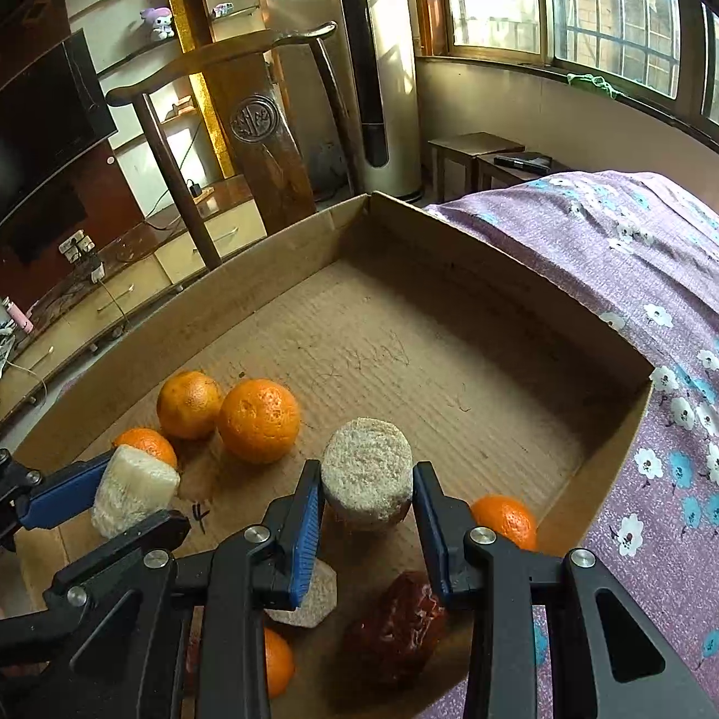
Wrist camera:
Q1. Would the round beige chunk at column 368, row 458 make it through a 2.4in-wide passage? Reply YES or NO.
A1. YES

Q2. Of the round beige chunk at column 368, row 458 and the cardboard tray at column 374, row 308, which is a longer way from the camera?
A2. cardboard tray

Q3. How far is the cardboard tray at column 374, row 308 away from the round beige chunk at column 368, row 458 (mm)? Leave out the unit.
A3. 109

